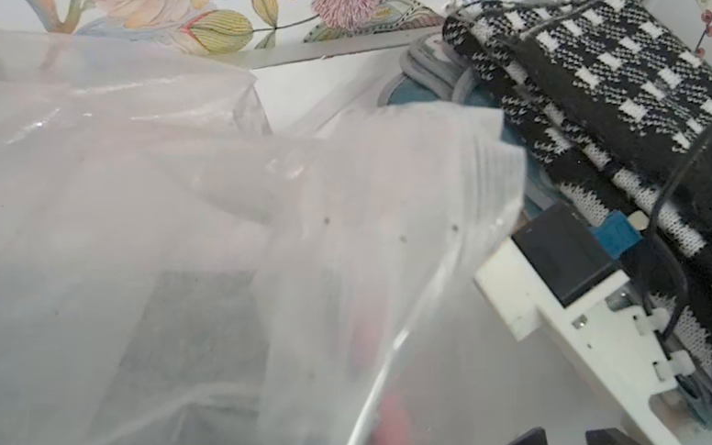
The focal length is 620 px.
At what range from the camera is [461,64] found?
1.583 ft

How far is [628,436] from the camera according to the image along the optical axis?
0.214 meters

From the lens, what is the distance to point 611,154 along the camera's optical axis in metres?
0.413

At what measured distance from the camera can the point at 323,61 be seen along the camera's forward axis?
0.563 meters

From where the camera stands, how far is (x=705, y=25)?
81.4 centimetres

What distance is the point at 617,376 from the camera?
221mm

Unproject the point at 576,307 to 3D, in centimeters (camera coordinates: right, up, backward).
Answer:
(7.6, -2.6, -22.8)

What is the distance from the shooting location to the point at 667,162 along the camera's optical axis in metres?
0.409

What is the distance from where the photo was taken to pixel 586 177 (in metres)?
0.418

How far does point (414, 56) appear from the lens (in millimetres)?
512

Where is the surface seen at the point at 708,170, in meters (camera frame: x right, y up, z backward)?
(0.230, 0.035, -0.419)
